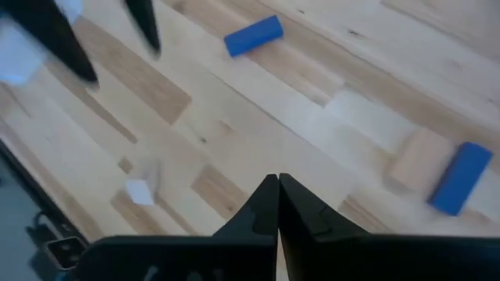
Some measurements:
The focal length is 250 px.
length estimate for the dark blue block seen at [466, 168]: 7.7 centimeters.
